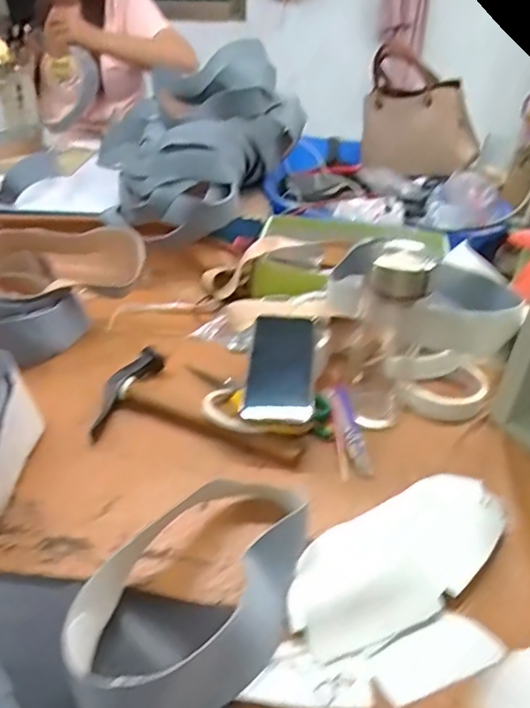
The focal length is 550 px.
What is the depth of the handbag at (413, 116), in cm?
121.9
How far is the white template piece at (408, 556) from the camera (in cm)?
47.2
